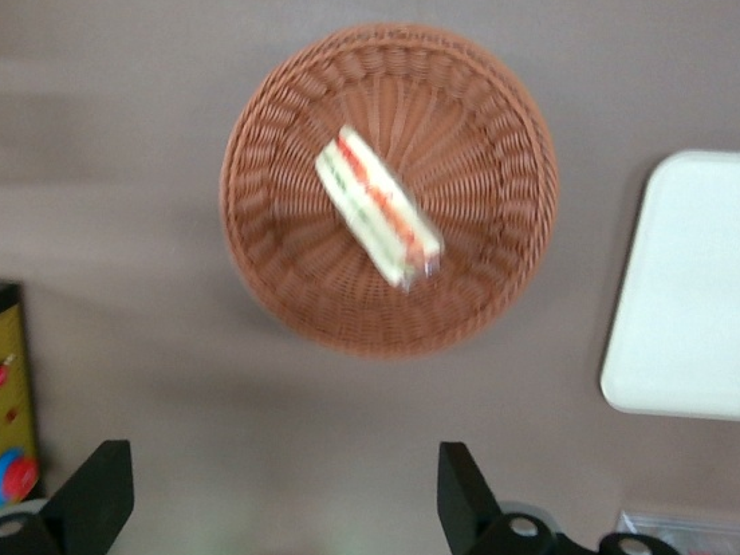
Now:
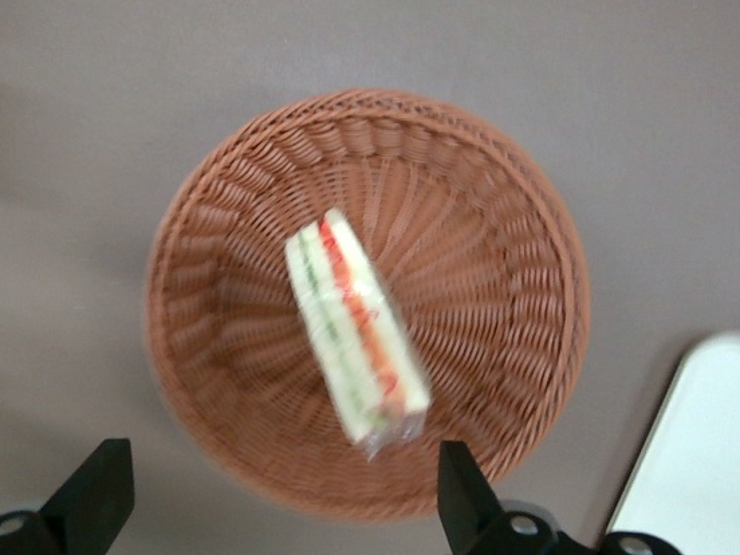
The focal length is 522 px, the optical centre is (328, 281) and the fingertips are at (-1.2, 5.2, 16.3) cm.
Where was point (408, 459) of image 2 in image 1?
[444, 304]
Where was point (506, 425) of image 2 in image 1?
[510, 261]
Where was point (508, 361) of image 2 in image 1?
[505, 213]
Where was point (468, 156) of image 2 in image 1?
[437, 60]
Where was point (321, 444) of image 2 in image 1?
[376, 309]
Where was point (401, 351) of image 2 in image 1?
[414, 216]
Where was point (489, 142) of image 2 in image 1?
[450, 45]
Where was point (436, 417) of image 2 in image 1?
[459, 269]
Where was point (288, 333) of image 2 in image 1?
[332, 230]
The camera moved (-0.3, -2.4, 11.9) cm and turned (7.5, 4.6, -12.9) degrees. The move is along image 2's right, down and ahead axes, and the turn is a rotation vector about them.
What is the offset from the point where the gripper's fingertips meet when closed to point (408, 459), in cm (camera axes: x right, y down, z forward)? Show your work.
Same point in image 1: (444, 304)
Lens distortion: small
With the camera's turn undone = (444, 304) rotated by (-7.5, -4.6, 12.9) degrees = (387, 393)
Disparity in y = 393 - 459 = -66 px
Pixels from centre = 393 - 281 = 112 px
Depth = (focal length × move down - pixels from centre × move ahead) / disparity = (522 × (-2.4) - 112 × 11.9) / (-66) = (-1252.8 - 1332.8) / (-66) = -2585.6 / (-66) = 39.2 cm
Right of the camera = (x - centre x) × depth / focal length = (408 - 328) × 39.2 / 522 = 6.0 cm
Down from the camera = (y - centre y) × depth / focal length = (459 - 281) × 39.2 / 522 = 13.4 cm
From the fingertips = (right, down, depth) - fingertips = (6.0, 13.4, 39.2) - (-1.2, 5.2, 16.3) = (7.2, 8.2, 22.9) cm
If I closed now, would that point be between the fingertips? no
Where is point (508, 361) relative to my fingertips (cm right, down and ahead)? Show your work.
Same point in image 1: (505, 213)
Lens distortion: small
With the camera's turn undone = (505, 213) rotated by (-7.5, -4.6, 12.9) degrees = (462, 317)
Disparity in x = 462 - 508 = -46 px
Pixels from centre = 462 - 328 = 134 px
Depth = (focal length × move right - pixels from centre × move ahead) / disparity = (522 × (-0.3) - 134 × 11.9) / (-46) = (-156.6 - 1594.6) / (-46) = -1751.2 / (-46) = 38.1 cm
Right of the camera = (x - centre x) × depth / focal length = (508 - 328) × 38.1 / 522 = 13.1 cm
Down from the camera = (y - centre y) × depth / focal length = (361 - 281) × 38.1 / 522 = 5.8 cm
From the fingertips = (right, down, depth) - fingertips = (13.1, 5.8, 38.1) - (-1.2, 5.2, 16.3) = (14.3, 0.6, 21.8) cm
If I closed now, would that point be between the fingertips? no
